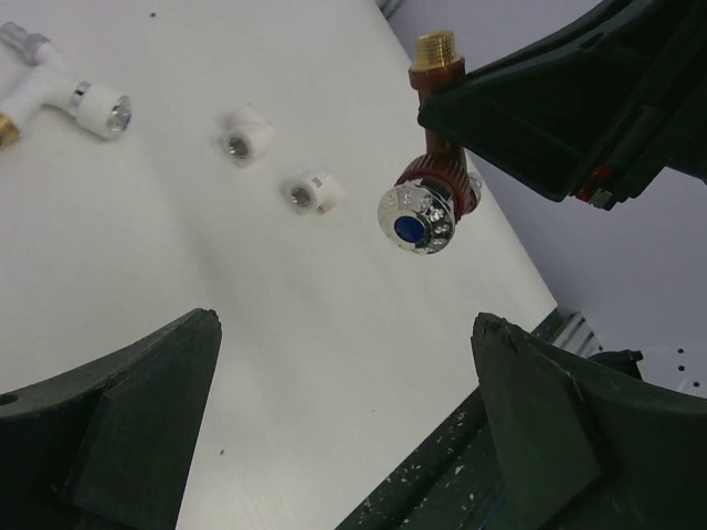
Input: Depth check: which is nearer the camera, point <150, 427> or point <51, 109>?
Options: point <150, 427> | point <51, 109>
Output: point <150, 427>
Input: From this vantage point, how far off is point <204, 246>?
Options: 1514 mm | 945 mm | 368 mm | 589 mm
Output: 368 mm
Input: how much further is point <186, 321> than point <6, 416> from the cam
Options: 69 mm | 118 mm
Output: 69 mm
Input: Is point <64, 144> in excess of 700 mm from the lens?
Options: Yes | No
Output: No
